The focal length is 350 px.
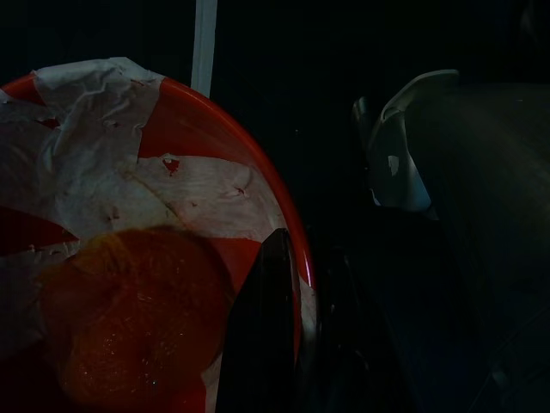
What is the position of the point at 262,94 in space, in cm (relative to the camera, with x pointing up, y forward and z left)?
(20.0, 63.6, 3.0)

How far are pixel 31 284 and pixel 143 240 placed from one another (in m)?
0.047

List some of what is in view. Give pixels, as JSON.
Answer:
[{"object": "red bowl", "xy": [257, 171]}]

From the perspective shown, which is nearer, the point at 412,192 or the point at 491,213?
the point at 491,213

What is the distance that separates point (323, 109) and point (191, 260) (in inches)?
21.46

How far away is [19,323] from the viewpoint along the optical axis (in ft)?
0.448

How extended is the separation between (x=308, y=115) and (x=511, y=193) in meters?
0.535

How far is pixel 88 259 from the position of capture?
147 mm

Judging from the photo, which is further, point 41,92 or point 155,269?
point 155,269

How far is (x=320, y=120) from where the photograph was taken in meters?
0.642

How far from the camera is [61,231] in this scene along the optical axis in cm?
14.5

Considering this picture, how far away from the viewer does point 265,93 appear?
25.03 inches

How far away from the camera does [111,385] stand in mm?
130

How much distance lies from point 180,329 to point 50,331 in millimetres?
53

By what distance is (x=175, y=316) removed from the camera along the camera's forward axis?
0.135 m

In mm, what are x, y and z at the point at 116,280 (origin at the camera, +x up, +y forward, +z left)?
(-30, 140, 65)

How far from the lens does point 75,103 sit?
0.339ft

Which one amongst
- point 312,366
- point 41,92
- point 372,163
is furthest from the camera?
point 372,163
